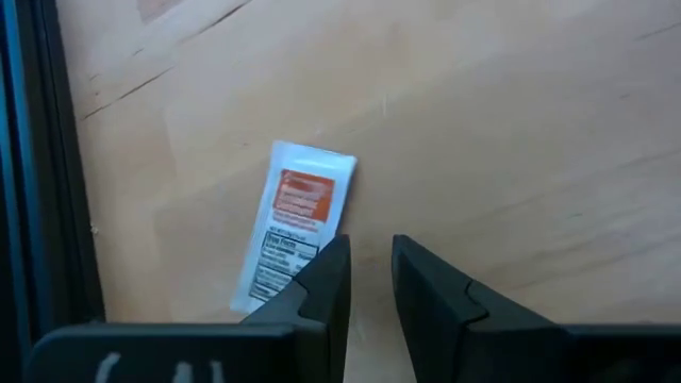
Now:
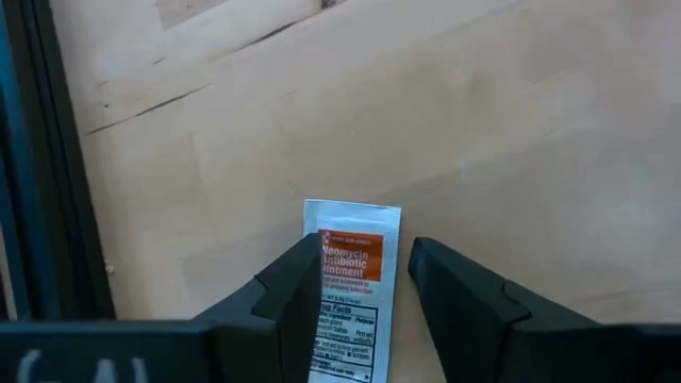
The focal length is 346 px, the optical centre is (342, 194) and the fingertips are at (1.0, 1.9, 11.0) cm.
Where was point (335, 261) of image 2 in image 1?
[291, 199]
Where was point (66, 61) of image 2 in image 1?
[67, 62]
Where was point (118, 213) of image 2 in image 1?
[104, 182]
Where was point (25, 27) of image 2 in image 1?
[36, 38]
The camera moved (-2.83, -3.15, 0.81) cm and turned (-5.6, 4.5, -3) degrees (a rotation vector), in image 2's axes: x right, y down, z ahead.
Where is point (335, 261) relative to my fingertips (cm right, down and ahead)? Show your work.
Same point in image 1: (291, 199)
Lens distortion: small
With the camera's turn undone = (291, 199) rotated by (5.6, -4.5, 3) degrees = (263, 161)
Shift in y = 161 - 261 = -100 px
Pixels from centre = 161 - 194 = -33 px
Depth = (focal length * move down - pixels from centre * move ahead) / shift = (346 * (-3.15) - (-33) * 0.81) / (-100) = (-1089.9 - (-26.73)) / (-100) = -1063.17 / (-100) = 10.6 cm
Right of the camera = (x - centre x) * depth / focal length = (335 - 342) * 10.6 / 346 = -0.2 cm
Down from the camera = (y - centre y) * depth / focal length = (261 - 194) * 10.6 / 346 = 2.1 cm
From the fingertips = (right, down, depth) - fingertips = (-0.2, 2.1, 10.6) - (1.0, 1.9, 11.0) = (-1.2, 0.2, -0.4) cm
Would the fingertips close on that exact spot? yes
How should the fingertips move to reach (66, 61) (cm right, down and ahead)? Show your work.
Same point in image 1: (67, 62)
Lens distortion: small
With the camera's turn undone = (67, 62) rotated by (5.6, -4.5, 3) degrees = (14, -7)
Shift in y = -7 - 61 = -68 px
Pixels from centre = -7 - 194 = -201 px
Depth = (focal length * move down - pixels from centre * move ahead) / shift = (346 * (-3.15) - (-201) * 0.81) / (-68) = (-1089.9 - (-162.81)) / (-68) = -927.09 / (-68) = 13.6 cm
Right of the camera: about -11.0 cm
Down from the camera: about -5.3 cm
From the fingertips = (right, down, depth) - fingertips = (-11.0, -5.3, 13.6) - (1.0, 1.9, 11.0) = (-12.0, -7.2, 2.6) cm
Would the fingertips close on that exact spot? no
